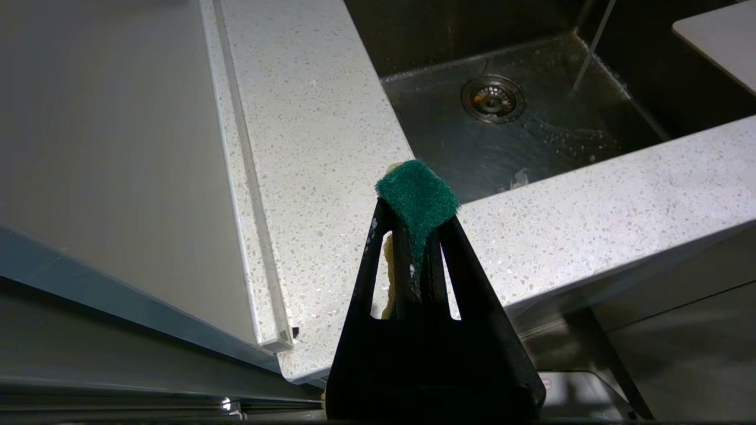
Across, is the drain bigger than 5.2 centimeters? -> Yes.
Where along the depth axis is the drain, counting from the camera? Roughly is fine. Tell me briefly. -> Maybe 72 centimeters.
